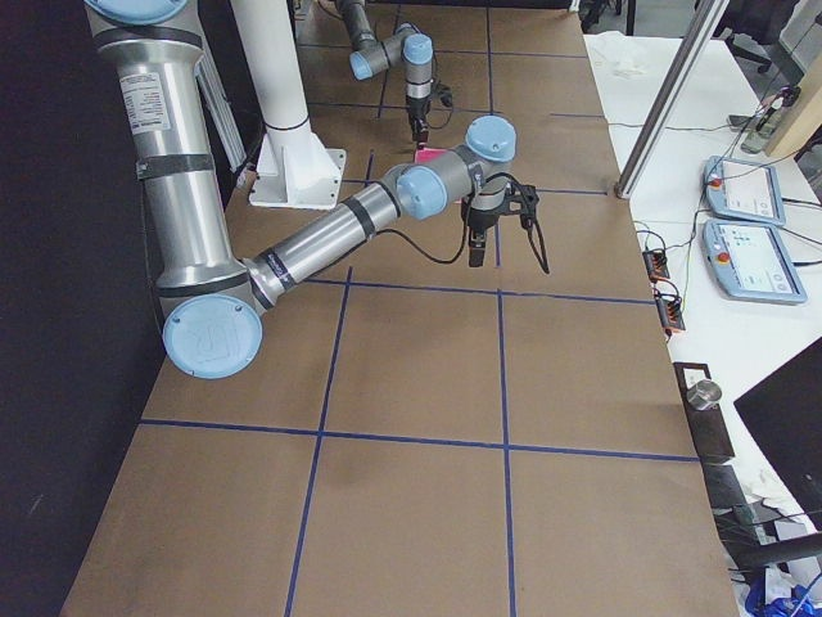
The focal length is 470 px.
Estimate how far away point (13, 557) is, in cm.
83.4
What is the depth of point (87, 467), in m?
1.027
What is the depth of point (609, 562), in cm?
88.1
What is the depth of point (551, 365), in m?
1.117
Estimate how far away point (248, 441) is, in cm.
101.0
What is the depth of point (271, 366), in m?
1.118
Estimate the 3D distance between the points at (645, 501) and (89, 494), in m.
1.173
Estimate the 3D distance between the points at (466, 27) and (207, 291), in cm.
194.6
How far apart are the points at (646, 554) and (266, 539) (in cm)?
71.8
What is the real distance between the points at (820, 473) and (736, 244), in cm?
81.9
